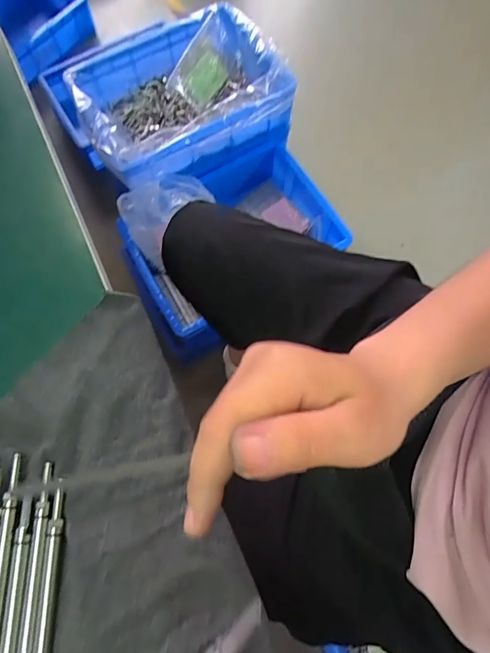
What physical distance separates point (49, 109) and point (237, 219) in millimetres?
778

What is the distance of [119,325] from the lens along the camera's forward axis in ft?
0.820

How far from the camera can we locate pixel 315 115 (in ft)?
2.878

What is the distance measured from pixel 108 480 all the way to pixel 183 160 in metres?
0.728

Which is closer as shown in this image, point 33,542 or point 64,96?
point 33,542

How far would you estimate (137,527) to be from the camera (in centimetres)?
21.9

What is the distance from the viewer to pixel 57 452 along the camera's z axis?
8.85 inches

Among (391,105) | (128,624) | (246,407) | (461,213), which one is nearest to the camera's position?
(246,407)

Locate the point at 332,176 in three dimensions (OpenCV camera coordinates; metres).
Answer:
(0.275, -0.478, 1.369)

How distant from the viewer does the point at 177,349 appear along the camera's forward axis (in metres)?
0.866

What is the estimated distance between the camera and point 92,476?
0.224 meters

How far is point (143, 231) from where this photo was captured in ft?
2.618

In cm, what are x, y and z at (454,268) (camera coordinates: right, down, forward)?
(83.9, -23.5, 174.4)

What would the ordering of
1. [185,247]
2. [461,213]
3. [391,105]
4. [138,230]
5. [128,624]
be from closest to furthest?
[128,624]
[185,247]
[138,230]
[391,105]
[461,213]

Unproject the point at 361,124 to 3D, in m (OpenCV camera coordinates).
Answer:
(0.311, -0.543, 1.161)

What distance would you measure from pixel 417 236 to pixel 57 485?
1.684 metres

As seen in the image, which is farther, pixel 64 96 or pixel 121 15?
pixel 121 15

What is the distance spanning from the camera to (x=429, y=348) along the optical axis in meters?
0.228

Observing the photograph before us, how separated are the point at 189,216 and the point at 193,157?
0.382m

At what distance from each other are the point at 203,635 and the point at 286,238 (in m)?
0.396

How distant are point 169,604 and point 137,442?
8.1 centimetres

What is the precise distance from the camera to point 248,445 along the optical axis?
0.490ft

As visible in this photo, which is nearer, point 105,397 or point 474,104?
point 105,397
